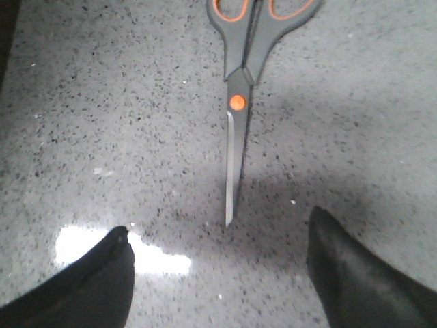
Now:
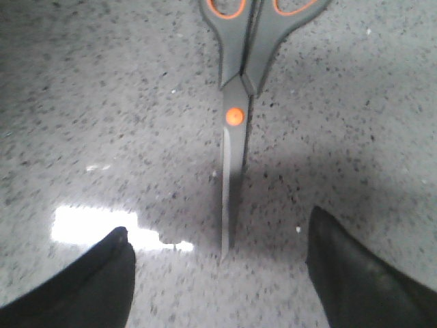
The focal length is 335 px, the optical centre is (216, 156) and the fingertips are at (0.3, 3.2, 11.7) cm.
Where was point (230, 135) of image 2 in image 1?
[233, 119]
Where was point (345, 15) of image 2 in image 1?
[330, 22]
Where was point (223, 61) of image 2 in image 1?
[227, 57]
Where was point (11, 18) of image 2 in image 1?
[46, 18]
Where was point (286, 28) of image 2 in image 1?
[280, 30]
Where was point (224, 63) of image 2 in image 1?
[228, 58]
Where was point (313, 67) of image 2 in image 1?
[304, 64]
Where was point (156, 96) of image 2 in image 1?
[169, 85]
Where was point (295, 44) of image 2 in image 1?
[288, 45]
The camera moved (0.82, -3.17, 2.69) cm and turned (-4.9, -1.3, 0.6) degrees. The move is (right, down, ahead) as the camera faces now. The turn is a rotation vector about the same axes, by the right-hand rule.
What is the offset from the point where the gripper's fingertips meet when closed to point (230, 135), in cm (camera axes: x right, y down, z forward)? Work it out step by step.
Match in image 1: (233, 119)
Lens distortion: small
Without the rotation = (233, 119) rotated by (4.9, 1.3, -0.6) degrees = (240, 89)
Parallax in y = 89 - 135 = -46 px
Pixels from centre = 89 - 156 = -67 px
Depth = (focal length * move down - pixels from centre * move ahead) / parallax = (335 * (-3.17) - (-67) * 2.69) / (-46) = (-1061.95 - (-180.23)) / (-46) = -881.72 / (-46) = 19.2 cm
Right of the camera = (x - centre x) * depth / focal length = (230 - 216) * 19.2 / 335 = 0.8 cm
Down from the camera = (y - centre y) * depth / focal length = (135 - 156) * 19.2 / 335 = -1.2 cm
From the fingertips = (right, down, depth) - fingertips = (0.8, -1.2, 19.2) - (0.3, 3.2, 11.7) = (0.5, -4.4, 7.5) cm
Between the fingers? no
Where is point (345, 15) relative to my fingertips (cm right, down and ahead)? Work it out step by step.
Match in image 1: (330, 22)
Lens distortion: small
Without the rotation = (330, 22) rotated by (4.9, 1.3, -0.6) degrees = (342, -15)
Parallax in y = -15 - 15 = -30 px
Pixels from centre = -15 - 156 = -171 px
Depth = (focal length * move down - pixels from centre * move ahead) / parallax = (335 * (-3.17) - (-171) * 2.69) / (-30) = (-1061.95 - (-459.99)) / (-30) = -601.96 / (-30) = 20.1 cm
Right of the camera: about 7.6 cm
Down from the camera: about -8.3 cm
From the fingertips = (right, down, depth) - fingertips = (7.6, -8.3, 20.1) - (0.3, 3.2, 11.7) = (7.3, -11.5, 8.4) cm
Between the fingers? no
